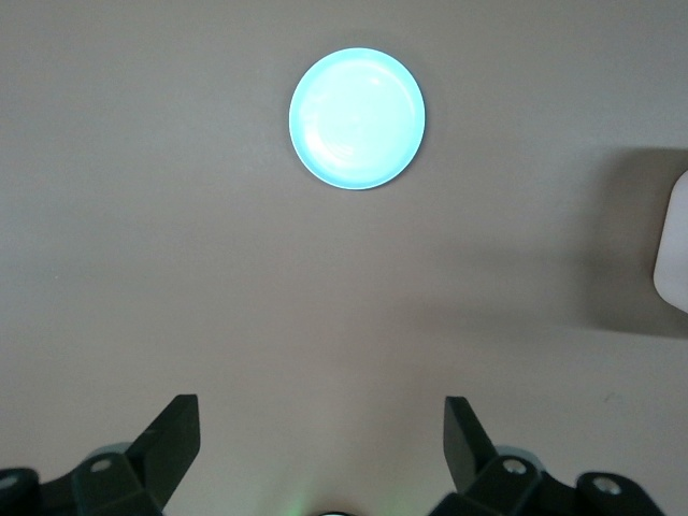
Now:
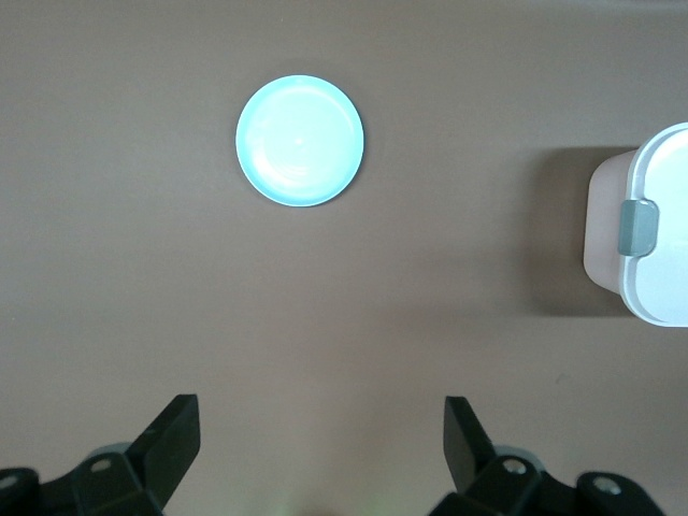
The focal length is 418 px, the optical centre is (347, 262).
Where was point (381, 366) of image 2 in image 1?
[418, 363]
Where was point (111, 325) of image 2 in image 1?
[148, 293]
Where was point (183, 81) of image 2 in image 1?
[239, 47]
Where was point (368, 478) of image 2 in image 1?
[392, 475]
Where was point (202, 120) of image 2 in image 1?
[256, 90]
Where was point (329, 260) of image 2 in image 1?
[375, 248]
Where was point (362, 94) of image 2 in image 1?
[428, 73]
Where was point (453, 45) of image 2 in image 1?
[534, 24]
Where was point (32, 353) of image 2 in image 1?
[72, 313]
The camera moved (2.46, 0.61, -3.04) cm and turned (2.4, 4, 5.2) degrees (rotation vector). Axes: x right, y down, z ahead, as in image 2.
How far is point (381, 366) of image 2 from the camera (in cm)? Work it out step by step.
In image 1: (418, 363)
Lens distortion: small
With the camera's turn undone = (418, 363) rotated by (-2.4, -4, -5.2) degrees = (399, 375)
Disparity in x = 399 - 381 = 18 px
Pixels from centre = 399 - 347 = 52 px
Depth = (focal length · move right - pixels from centre · move ahead) / disparity = (418 · 2.46 - 52 · (-3.04)) / 18 = (1028.28 - (-158.08)) / 18 = 1186.36 / 18 = 65.9 cm
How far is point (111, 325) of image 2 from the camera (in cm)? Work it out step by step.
In image 1: (148, 293)
Lens distortion: small
With the camera's turn undone = (148, 293) rotated by (-2.4, -4, -5.2) degrees = (114, 332)
Disparity in y = 332 - 325 = 7 px, too small to triangulate
Depth by eye ≈ 66.5 cm
